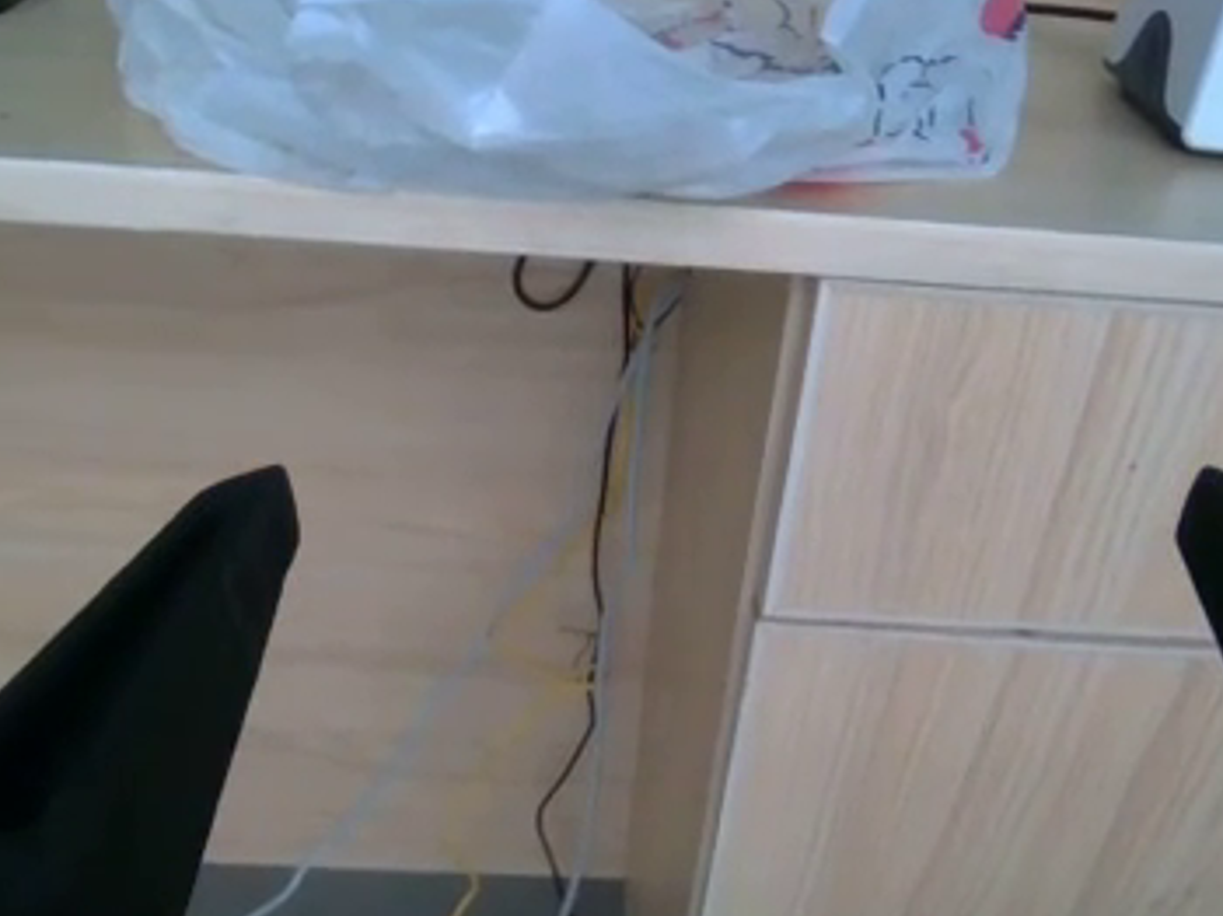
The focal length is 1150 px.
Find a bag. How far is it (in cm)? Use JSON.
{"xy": [358, 50], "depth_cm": 23.4}
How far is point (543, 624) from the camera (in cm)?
101.6
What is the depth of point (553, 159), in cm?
27.1
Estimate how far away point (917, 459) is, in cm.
39.7
